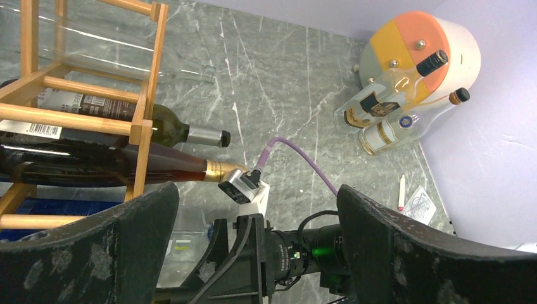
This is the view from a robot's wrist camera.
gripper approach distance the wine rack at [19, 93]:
11.8 centimeters
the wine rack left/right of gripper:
left
